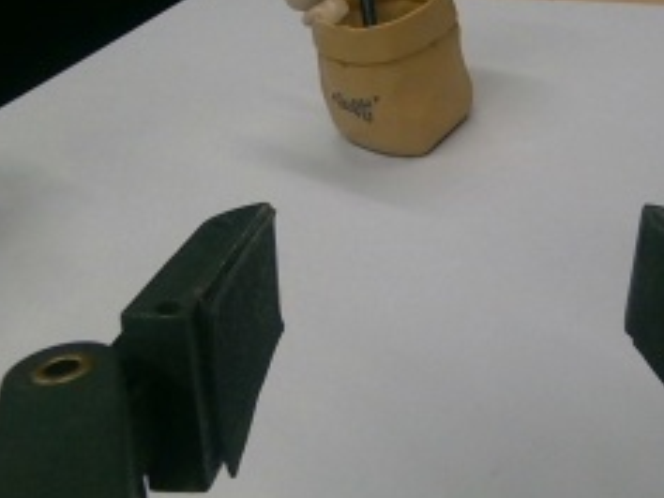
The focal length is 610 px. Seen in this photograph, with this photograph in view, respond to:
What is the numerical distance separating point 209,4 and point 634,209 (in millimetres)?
514

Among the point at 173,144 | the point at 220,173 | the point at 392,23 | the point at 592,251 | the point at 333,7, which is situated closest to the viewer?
the point at 592,251

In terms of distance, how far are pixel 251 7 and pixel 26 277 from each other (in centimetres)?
35.2

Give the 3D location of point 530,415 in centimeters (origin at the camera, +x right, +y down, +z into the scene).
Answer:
(6.8, 5.7, 20.3)

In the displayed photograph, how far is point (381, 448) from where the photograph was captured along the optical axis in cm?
21.4

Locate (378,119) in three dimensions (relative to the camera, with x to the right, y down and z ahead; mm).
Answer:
(25, -68, 318)

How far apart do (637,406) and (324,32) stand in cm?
22.3

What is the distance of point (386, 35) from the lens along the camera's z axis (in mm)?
283

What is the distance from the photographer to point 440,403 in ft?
0.715

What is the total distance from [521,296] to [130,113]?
360 millimetres

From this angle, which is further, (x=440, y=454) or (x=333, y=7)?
(x=333, y=7)

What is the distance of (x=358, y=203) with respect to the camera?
31.8cm

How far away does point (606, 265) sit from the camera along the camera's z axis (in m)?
0.236

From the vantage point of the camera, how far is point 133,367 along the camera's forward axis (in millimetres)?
76

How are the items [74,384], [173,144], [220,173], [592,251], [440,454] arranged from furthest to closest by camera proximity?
[173,144] > [220,173] > [592,251] > [440,454] > [74,384]

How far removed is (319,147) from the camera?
1.214 ft

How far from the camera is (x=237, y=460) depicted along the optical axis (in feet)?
0.280

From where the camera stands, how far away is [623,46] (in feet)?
1.147

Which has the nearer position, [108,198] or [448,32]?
[448,32]

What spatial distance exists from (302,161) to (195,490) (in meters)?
0.297

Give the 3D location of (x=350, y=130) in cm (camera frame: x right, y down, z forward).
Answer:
(1.1, -6.7, 34.6)

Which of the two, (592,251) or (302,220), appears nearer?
(592,251)

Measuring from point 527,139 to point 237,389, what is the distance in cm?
26.6
